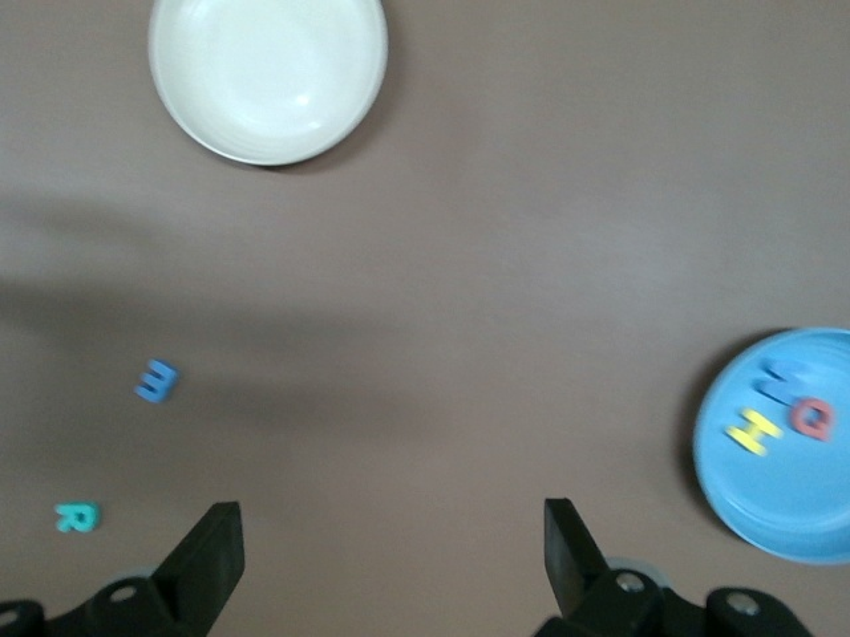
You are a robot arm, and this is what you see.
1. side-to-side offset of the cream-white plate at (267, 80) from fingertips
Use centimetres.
Left: 13 centimetres.
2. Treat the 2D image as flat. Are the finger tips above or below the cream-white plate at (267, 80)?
Below.
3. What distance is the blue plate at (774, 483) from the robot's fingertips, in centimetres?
Approximately 43 centimetres.
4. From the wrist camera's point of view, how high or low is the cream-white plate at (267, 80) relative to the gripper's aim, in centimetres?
Up: 24 centimetres.
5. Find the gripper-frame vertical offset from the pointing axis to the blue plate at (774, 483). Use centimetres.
Down: 11 centimetres.
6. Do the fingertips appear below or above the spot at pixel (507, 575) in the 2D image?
Above.
